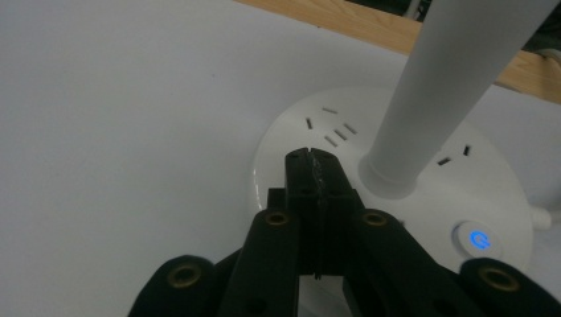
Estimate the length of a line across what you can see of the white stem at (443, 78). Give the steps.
Actual size ≈ 2.2 cm
Edges: (410, 53), (475, 103)
Apparent size = √((475 − 410)² + (103 − 53)²) = 82 px
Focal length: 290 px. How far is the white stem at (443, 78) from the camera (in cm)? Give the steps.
Distance = focal length × actual size / apparent size = 290 × 2.2 / 82 = 7.8 cm
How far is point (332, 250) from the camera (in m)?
0.075
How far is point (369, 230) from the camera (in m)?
0.066
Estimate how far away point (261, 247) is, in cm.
6.0
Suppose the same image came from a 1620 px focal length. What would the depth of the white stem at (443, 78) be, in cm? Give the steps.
Distance = focal length × actual size / apparent size = 1620 × 2.2 / 82 = 43.5 cm
